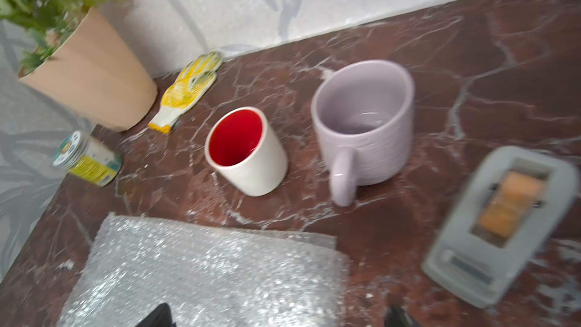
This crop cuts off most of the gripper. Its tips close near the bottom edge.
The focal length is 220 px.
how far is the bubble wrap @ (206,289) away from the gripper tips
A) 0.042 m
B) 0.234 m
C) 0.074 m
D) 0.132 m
B)
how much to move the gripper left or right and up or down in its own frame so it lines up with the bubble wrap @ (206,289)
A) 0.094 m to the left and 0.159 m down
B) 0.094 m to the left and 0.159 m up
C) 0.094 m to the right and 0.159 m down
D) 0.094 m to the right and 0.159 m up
A)
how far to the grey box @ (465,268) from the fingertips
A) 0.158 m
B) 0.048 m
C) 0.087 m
A)
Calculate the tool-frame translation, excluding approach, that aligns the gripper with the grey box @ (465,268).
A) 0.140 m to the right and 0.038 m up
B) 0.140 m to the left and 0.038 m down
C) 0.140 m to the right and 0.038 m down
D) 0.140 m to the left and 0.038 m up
C)
